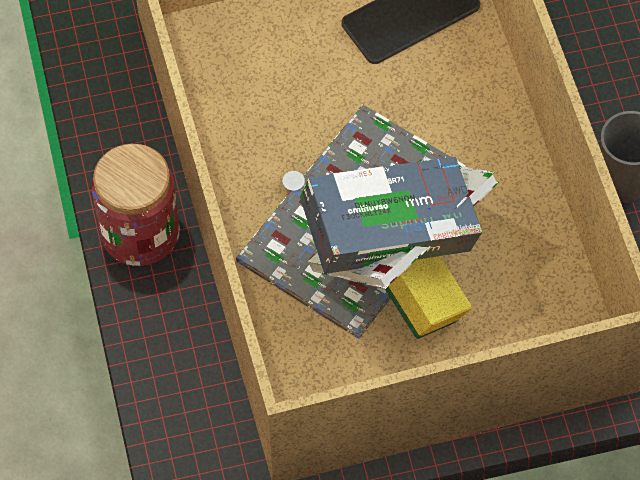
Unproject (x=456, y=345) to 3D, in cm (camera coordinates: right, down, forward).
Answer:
(14.3, 11.0, 261.0)

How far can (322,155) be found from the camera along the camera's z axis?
271.1 cm

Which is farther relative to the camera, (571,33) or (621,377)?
(571,33)

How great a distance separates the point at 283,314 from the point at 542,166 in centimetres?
33.3

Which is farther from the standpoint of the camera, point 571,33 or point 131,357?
point 571,33

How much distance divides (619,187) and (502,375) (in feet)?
1.018

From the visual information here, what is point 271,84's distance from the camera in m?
2.769

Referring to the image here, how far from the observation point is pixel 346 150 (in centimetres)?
271.4

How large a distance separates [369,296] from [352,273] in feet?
0.284

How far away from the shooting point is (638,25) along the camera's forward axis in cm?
280.4

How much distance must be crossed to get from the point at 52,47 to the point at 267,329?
43.4cm

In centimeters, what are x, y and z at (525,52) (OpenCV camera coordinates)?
(22.4, -20.4, 271.4)

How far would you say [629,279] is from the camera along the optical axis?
98.25 inches

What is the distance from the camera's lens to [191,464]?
2.552 m

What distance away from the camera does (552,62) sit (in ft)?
8.524

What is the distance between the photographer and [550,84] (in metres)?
2.632
